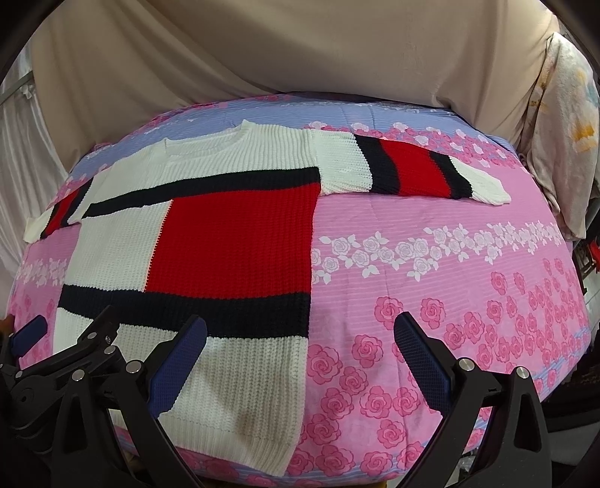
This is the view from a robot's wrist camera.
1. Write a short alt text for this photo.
A robot gripper reaches toward a knitted garment with color blocks, spread out on a pink floral cloth.
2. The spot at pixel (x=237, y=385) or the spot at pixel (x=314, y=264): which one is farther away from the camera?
the spot at pixel (x=314, y=264)
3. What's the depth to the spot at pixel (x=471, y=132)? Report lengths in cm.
44.5cm
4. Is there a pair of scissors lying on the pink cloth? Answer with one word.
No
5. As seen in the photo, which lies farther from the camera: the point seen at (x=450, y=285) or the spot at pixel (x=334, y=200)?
the spot at pixel (x=334, y=200)
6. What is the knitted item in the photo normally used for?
It is worn on the upper body to keep a person warm.
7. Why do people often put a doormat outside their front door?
It lets people wipe dirt and water off their shoes before going inside.
